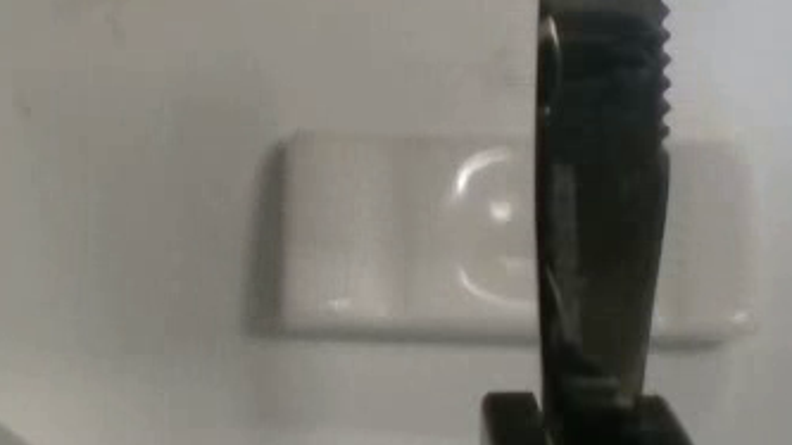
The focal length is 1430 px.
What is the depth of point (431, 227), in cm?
29.8
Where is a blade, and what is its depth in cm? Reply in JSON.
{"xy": [607, 146], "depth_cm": 17.5}
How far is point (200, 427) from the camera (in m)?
0.303
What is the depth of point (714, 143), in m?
0.308
